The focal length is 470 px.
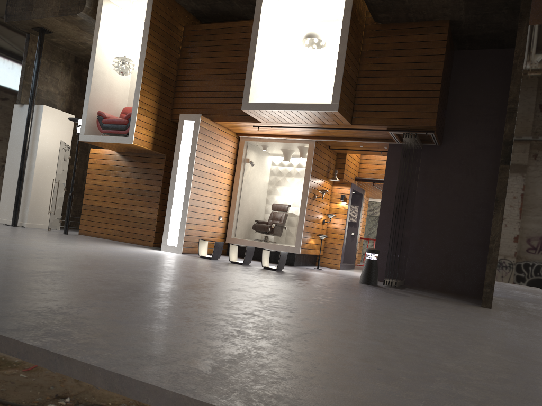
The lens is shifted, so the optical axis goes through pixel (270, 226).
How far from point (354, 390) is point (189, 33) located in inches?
416

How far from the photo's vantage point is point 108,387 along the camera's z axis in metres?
2.17

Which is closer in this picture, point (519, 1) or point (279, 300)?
point (279, 300)

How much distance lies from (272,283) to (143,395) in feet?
15.9

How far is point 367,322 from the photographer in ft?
14.9

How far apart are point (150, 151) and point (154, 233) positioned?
1.94 metres

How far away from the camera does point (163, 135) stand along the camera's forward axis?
11.0m

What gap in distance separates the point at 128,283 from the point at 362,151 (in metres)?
8.29

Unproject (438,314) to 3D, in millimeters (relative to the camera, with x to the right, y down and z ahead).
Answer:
(2109, 1107, 5900)

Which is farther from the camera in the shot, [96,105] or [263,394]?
[96,105]

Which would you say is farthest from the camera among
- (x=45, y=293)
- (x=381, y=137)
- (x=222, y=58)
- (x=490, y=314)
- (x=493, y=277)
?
(x=222, y=58)

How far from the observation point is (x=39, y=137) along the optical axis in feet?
39.7

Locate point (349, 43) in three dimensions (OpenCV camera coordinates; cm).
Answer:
(145, -337, 862)

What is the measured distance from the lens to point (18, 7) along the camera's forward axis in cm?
1161

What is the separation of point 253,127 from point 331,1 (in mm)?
3030

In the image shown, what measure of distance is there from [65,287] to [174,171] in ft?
21.3

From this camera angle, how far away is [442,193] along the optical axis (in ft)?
32.2

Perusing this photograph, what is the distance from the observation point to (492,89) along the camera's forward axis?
9555mm

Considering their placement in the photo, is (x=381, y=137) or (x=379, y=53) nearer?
(x=379, y=53)

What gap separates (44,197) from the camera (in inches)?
490

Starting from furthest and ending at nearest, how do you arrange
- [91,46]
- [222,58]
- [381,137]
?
[91,46] → [222,58] → [381,137]

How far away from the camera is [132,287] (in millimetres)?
4721

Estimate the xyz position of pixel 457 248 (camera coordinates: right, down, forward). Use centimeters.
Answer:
(383, 45, 963)
